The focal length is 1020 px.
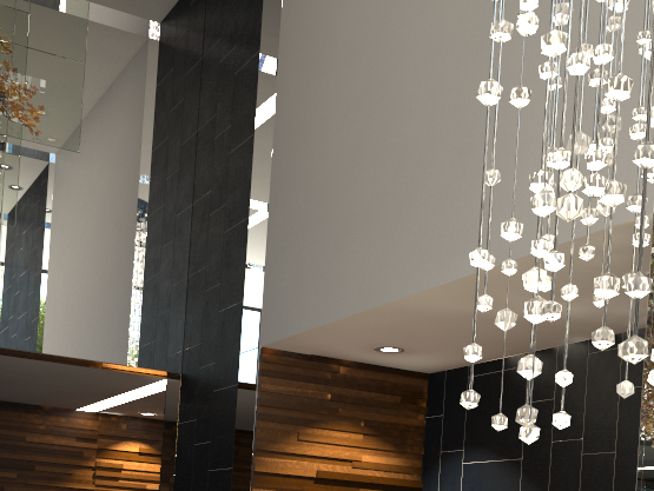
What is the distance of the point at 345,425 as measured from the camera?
6700 millimetres

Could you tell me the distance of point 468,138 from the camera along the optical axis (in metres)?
4.98

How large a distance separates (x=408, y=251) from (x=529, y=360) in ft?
10.6

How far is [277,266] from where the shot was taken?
6526mm

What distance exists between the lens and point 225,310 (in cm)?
714

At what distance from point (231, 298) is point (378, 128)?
188 centimetres

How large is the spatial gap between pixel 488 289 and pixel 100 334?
3498 millimetres

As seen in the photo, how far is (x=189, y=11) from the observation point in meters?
8.42

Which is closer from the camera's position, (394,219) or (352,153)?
(394,219)

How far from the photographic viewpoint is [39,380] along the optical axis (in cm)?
844

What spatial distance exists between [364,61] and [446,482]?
263 cm

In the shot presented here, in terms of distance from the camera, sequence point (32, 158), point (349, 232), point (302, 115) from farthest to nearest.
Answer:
point (32, 158) > point (302, 115) > point (349, 232)

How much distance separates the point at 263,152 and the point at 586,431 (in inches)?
110

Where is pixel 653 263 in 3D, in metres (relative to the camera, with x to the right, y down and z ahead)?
(1.15, 0.07, 3.78)

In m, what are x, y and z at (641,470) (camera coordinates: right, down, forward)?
(1.11, 0.77, 3.56)

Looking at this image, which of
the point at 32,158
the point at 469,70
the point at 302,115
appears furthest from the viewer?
the point at 32,158

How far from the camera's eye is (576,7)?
4509 millimetres

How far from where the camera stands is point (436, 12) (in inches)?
215

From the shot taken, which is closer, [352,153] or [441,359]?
[352,153]

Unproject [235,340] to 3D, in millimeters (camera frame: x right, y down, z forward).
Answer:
(-613, 619, 6906)

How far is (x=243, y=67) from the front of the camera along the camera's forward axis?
24.9ft

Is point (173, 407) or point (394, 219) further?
point (173, 407)

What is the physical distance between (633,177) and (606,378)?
1.95m
